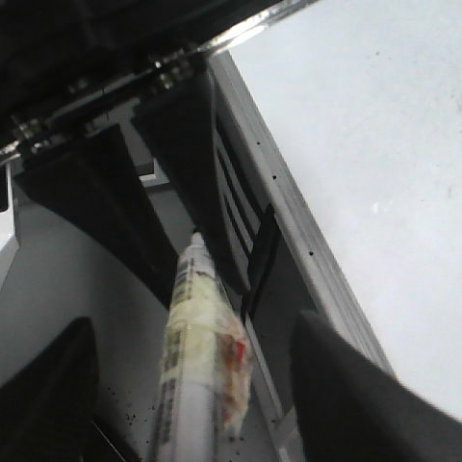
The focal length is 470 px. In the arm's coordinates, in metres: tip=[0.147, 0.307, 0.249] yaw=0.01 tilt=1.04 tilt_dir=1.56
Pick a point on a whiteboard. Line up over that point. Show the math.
Whiteboard: at (386, 145)
Spot straight below the gripper: (200, 348)
Offset right in the image: about 0.119 m
Offset up in the image: about 0.161 m
Image right, in the arm's axes = (cos(yaw), sin(yaw)) = (cos(0.01), sin(0.01)) = (1.000, 0.010)
Image up, in the arm's axes = (-sin(yaw), cos(yaw)) = (-0.010, 1.000)
Move = offset right * image right + offset up * image up = 0.119 * (1.000, 0.010) + 0.161 * (-0.010, 1.000) = (0.117, 0.162) m
New position = tip + move = (0.147, 0.307) + (0.117, 0.162) = (0.264, 0.469) m
Length of the move = sqrt(0.117^2 + 0.162^2) = 0.200 m
Lined up to begin with (within 0.02 m)? 0.200 >= 0.02, so no
